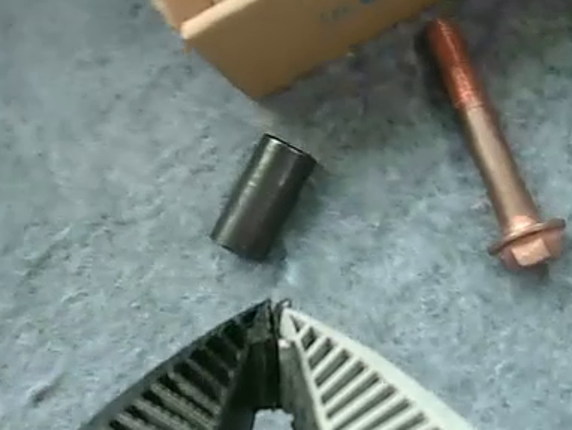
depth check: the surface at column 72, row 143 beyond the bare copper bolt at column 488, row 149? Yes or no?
yes

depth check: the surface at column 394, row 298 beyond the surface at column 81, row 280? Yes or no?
no

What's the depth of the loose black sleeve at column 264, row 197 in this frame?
From the lens, the loose black sleeve at column 264, row 197 is about 19.0 centimetres away.

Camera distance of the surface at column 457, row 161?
The estimated depth of the surface at column 457, row 161 from the camera is 18.8 centimetres.

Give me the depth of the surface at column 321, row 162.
From the viewpoint of this photo, the surface at column 321, row 162 is 20.1 centimetres away.

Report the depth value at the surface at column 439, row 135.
The camera is separated from the surface at column 439, row 135 by 19.1 centimetres.

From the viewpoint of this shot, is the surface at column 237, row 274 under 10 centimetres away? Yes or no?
no

